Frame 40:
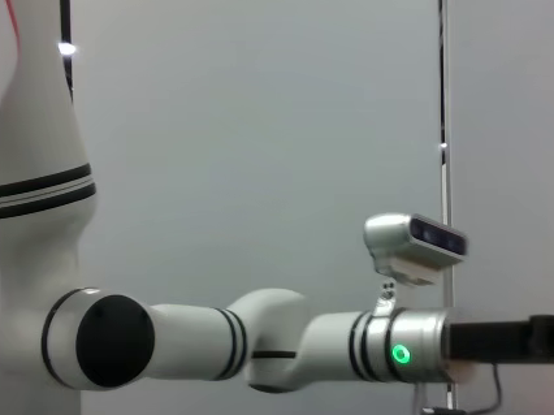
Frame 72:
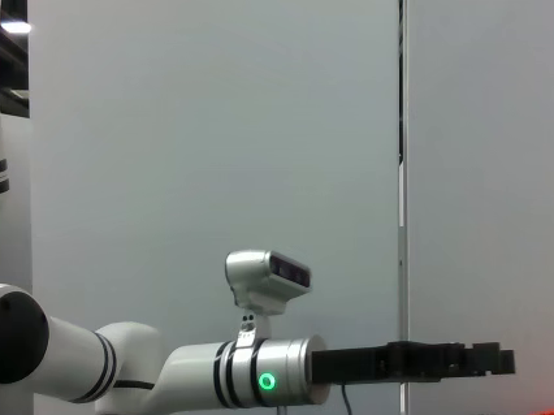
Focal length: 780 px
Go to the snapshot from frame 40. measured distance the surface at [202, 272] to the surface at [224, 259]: 2.7 cm
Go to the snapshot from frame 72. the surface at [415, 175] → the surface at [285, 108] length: 14.8 cm
